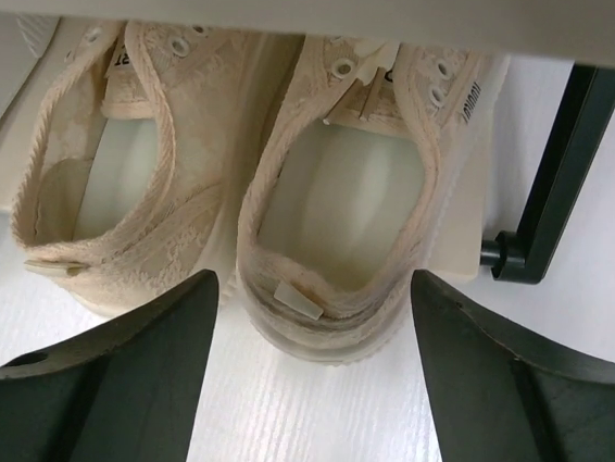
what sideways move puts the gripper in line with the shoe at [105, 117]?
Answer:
Left by 9.8 centimetres
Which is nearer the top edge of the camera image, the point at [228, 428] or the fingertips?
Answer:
The fingertips
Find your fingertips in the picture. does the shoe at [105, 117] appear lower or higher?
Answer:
Higher
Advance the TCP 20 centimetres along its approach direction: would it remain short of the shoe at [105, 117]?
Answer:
No
